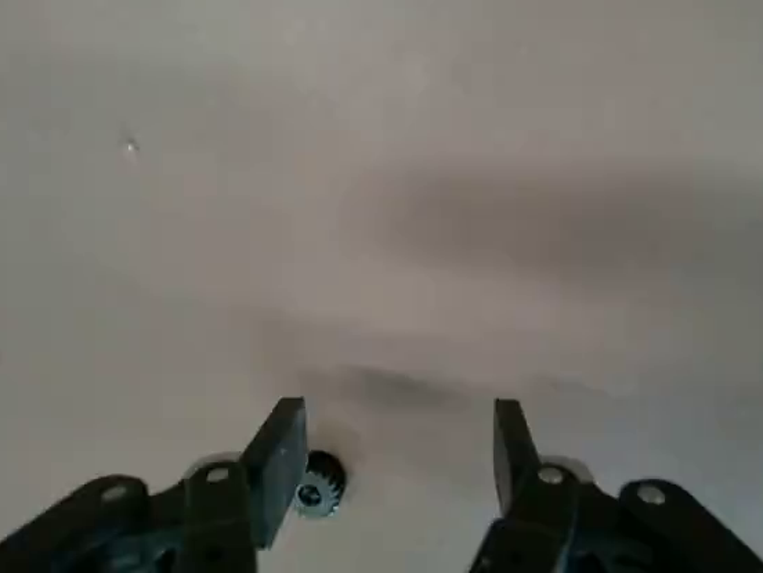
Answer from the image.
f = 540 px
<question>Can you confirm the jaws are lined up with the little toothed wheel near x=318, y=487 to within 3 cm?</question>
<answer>No.</answer>
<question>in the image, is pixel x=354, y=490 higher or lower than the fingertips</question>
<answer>Lower.</answer>
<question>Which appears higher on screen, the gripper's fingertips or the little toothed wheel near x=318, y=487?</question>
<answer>The gripper's fingertips.</answer>
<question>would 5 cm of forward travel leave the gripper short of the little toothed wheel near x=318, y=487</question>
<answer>No.</answer>
